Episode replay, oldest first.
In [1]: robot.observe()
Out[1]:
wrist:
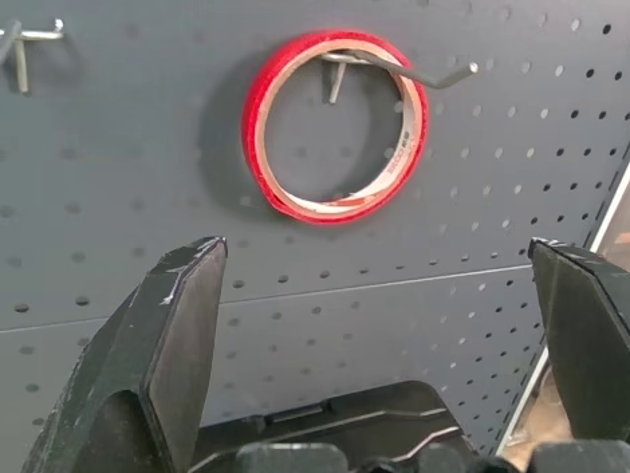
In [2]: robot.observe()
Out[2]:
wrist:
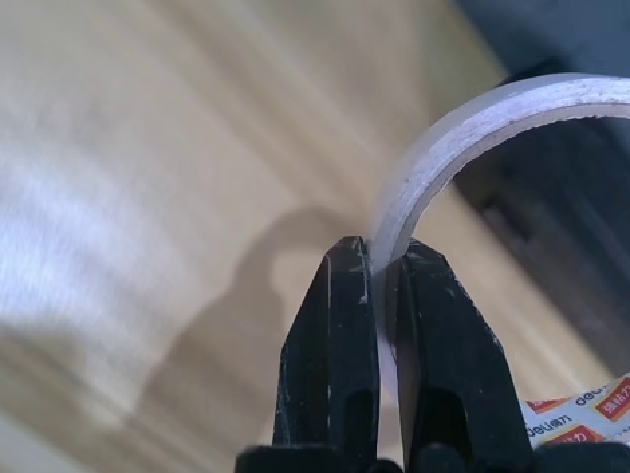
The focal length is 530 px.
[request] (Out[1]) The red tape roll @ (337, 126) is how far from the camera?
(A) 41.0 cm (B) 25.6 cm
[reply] (B)
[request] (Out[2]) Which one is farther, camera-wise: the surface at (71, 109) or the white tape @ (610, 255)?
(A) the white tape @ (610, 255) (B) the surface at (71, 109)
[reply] (A)
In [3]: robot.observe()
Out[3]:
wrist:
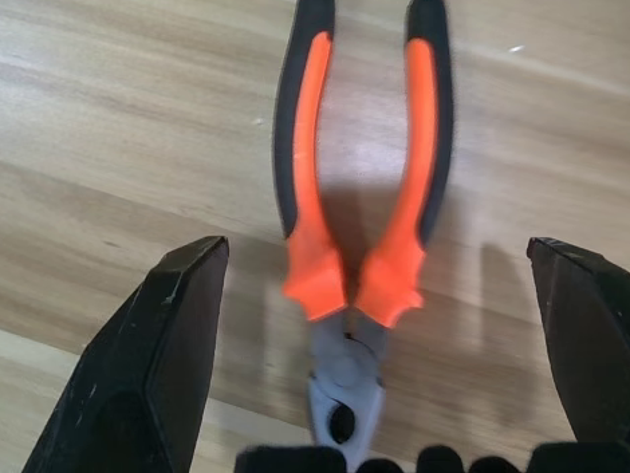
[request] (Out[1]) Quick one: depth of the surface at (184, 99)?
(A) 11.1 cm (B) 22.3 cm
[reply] (B)
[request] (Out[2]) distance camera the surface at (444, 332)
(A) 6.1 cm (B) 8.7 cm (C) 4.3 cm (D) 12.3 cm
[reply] (B)
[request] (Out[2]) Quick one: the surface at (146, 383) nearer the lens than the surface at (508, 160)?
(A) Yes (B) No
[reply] (A)
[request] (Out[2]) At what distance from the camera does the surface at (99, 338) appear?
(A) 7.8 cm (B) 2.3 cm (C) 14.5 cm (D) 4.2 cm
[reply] (C)
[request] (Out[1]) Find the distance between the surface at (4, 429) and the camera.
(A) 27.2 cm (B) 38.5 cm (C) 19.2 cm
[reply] (A)
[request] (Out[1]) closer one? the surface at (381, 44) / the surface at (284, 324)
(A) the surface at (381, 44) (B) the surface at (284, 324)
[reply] (A)
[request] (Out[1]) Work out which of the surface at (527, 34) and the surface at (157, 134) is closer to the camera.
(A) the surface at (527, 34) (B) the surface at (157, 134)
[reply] (B)
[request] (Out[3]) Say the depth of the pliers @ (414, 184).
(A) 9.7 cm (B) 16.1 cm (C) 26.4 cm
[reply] (B)
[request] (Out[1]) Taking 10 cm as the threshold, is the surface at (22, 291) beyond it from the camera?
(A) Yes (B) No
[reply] (A)
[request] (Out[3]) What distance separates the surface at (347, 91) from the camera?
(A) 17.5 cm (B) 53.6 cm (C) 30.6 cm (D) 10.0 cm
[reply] (A)
